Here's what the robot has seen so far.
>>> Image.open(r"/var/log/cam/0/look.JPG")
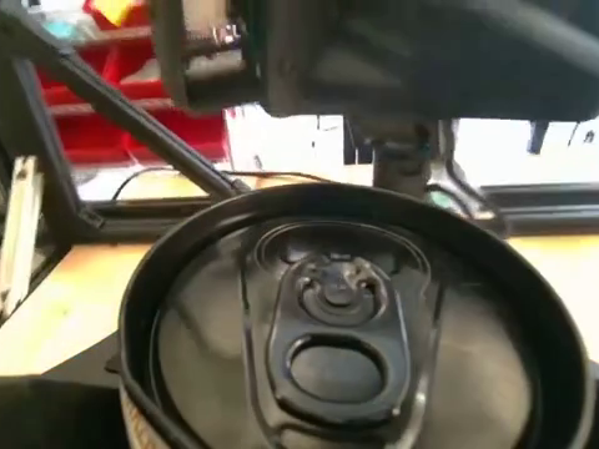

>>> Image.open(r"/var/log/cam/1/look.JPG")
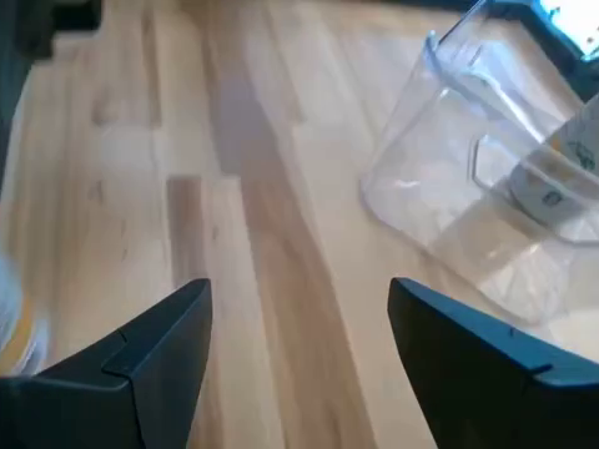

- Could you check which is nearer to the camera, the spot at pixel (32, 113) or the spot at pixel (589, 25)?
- The spot at pixel (32, 113)
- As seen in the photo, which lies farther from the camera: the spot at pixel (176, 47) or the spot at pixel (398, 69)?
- The spot at pixel (398, 69)
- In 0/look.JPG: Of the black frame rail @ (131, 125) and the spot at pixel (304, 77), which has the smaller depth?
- The spot at pixel (304, 77)
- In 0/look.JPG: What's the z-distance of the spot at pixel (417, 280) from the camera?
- 9.2 cm
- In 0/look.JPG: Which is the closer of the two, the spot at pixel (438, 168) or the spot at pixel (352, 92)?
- The spot at pixel (352, 92)
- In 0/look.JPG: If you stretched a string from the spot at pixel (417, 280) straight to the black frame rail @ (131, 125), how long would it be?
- 33.6 cm
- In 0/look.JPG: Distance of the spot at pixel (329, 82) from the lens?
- 10.1 cm
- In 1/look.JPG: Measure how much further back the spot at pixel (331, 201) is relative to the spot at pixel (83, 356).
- 20.3 cm
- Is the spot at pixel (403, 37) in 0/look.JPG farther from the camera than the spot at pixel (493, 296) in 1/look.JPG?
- Nope
